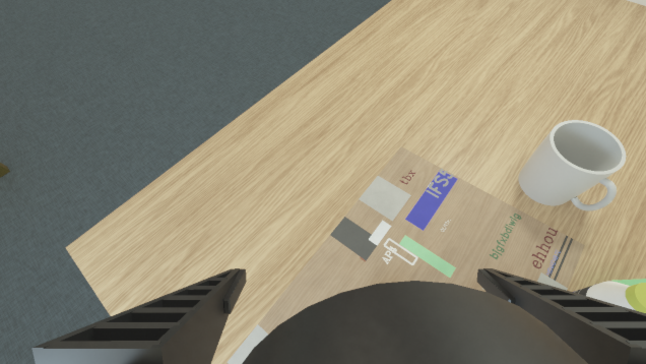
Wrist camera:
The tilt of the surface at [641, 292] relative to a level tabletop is 1 deg.
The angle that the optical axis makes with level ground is 59 deg.
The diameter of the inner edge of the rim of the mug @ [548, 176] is 8.9 cm.
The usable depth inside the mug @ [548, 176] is 10.5 cm.
